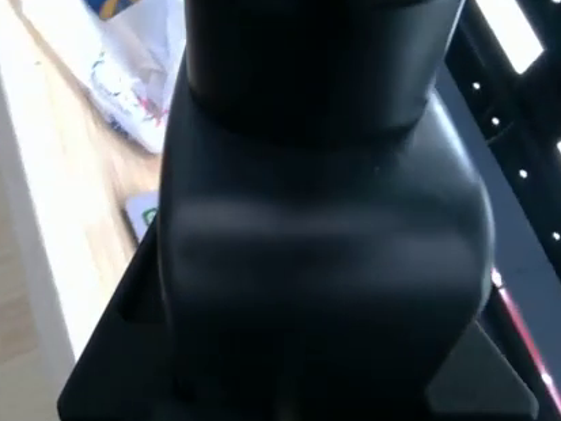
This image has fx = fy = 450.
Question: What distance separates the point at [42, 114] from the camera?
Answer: 32.4 centimetres

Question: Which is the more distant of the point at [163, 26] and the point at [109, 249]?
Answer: The point at [163, 26]

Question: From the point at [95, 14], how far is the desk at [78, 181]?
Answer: 21.9 centimetres

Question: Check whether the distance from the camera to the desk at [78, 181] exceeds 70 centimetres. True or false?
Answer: False

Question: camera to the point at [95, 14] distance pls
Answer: 44.9 centimetres

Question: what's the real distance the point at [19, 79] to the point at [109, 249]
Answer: 14.4 centimetres

